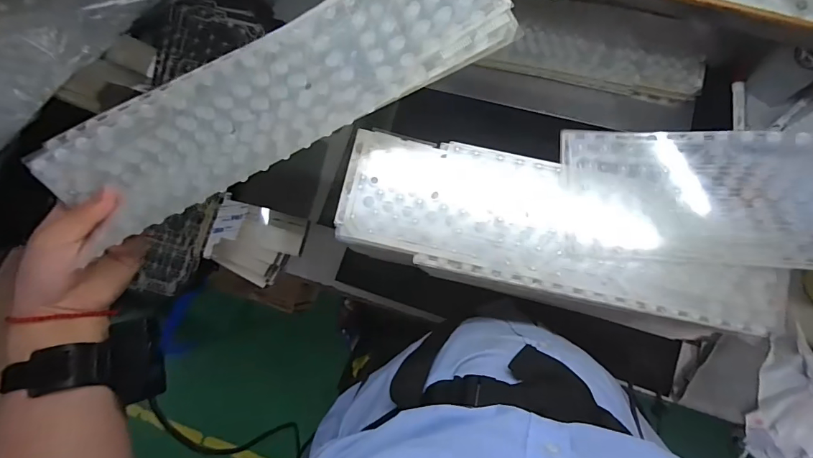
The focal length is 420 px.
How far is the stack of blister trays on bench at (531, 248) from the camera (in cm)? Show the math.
Opposite edges: (346, 179), (788, 296)
Physical span ~ 42.2 cm
Span in the image = sqrt((788 - 346)**2 + (296 - 179)**2) = 457 px
Depth = focal length * physical span / span in the image = 420 * 42.2 / 457 = 38.8 cm
